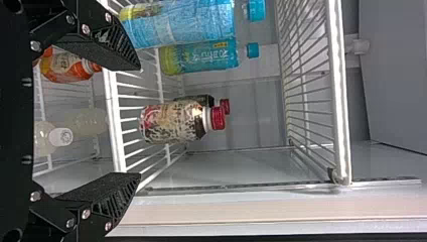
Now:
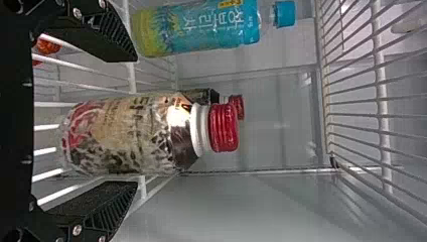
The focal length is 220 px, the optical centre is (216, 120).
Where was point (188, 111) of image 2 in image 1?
[201, 110]
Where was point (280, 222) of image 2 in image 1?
[249, 170]
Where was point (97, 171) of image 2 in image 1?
[156, 140]
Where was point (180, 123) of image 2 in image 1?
[198, 116]
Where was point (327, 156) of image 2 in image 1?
[287, 139]
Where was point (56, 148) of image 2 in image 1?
[137, 129]
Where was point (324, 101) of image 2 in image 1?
[285, 101]
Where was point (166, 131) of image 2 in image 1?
[192, 119]
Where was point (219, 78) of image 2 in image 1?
[212, 85]
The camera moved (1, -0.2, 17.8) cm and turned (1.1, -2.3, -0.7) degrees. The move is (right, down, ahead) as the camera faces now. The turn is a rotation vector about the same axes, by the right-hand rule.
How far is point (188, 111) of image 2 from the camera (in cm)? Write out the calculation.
Match in image 1: (201, 110)
Lens distortion: small
With the camera's turn undone = (201, 110) rotated by (-1.1, 2.3, 0.7) degrees = (210, 114)
Disparity in x = 210 − 188 = 22 px
Pixels from centre = 210 − 216 = -6 px
Depth = (focal length × move right − pixels from centre × move ahead) / disparity = (220 × 1 − (-6) × 17.8) / 22 = (220 − (-106.8)) / 22 = 326.8 / 22 = 14.9 cm
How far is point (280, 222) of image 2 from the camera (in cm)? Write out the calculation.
Match in image 1: (249, 170)
Lens distortion: small
With the camera's turn undone = (249, 170) rotated by (-1.1, 2.3, 0.7) degrees = (258, 175)
Disparity in y = 175 − 222 = -47 px
Pixels from centre = 175 − 120 = 55 px
Depth = (focal length × move down − pixels from centre × move ahead) / disparity = (220 × (-0.2) − 55 × 17.8) / (-47) = (-44 − 979) / (-47) = -1023 / (-47) = 21.8 cm
